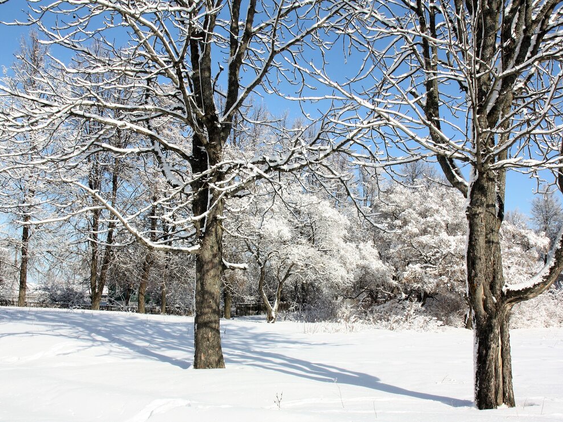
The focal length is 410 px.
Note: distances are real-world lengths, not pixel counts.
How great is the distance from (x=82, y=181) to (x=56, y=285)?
10239mm

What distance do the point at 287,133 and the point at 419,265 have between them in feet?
37.3

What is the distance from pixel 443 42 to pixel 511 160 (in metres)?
1.37

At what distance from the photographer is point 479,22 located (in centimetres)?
450

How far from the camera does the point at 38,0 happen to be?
15.9ft

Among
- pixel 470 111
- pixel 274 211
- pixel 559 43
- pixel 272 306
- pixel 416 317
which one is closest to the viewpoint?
pixel 470 111

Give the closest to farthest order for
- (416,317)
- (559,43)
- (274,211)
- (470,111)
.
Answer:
(470,111) → (559,43) → (416,317) → (274,211)

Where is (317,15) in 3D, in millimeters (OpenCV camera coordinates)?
(496, -2719, 5700)

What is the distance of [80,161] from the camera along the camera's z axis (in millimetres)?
5991

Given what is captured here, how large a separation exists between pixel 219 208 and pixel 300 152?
1.39 metres

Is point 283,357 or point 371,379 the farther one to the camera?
point 283,357

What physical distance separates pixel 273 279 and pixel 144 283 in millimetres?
7140

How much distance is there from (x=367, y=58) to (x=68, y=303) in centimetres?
2234

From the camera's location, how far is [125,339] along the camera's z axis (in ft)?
24.6

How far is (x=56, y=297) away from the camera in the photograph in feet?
74.5

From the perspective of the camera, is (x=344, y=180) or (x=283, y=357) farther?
(x=283, y=357)

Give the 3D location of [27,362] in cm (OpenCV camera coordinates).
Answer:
(-349, 208, 561)

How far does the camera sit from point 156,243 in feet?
17.2

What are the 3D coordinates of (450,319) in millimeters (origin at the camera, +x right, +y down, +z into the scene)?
(6814, 4395, 16605)

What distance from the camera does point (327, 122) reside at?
17.9ft

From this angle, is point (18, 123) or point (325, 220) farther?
point (325, 220)

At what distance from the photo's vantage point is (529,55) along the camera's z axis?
4.41 m

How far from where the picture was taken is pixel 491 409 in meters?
3.71
